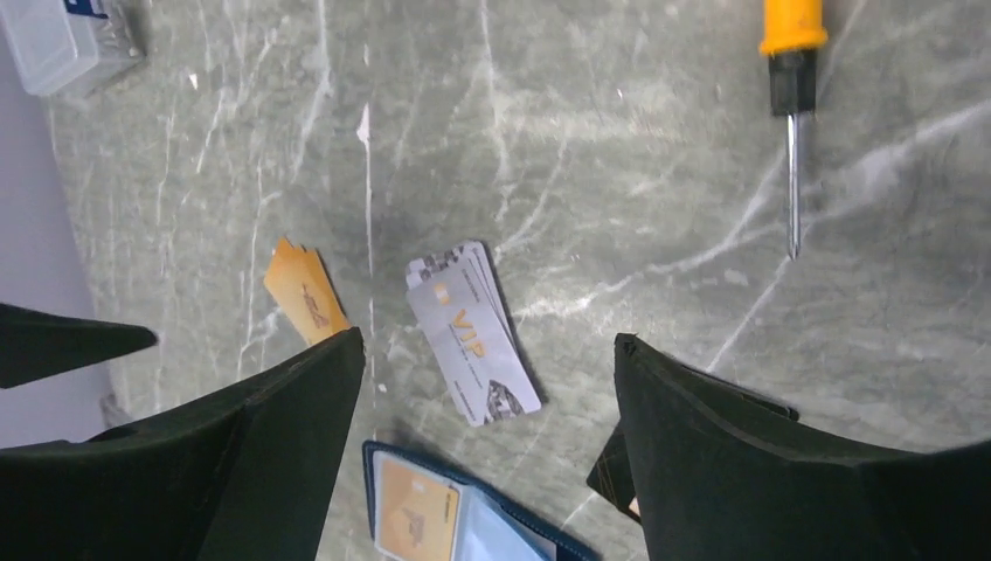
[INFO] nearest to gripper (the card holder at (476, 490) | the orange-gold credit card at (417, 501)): The card holder
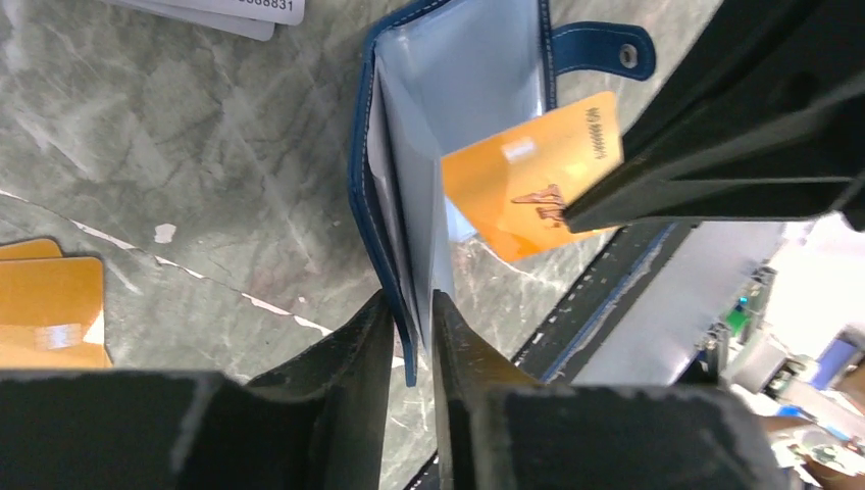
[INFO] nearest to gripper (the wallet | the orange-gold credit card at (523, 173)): The orange-gold credit card
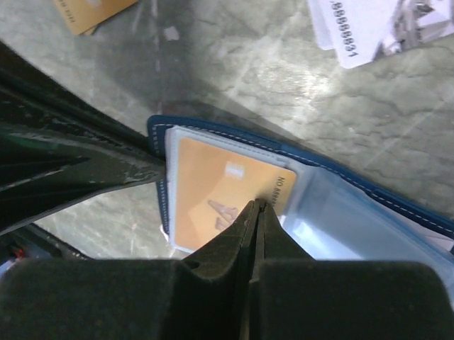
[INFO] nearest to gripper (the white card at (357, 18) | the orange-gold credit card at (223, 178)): The orange-gold credit card
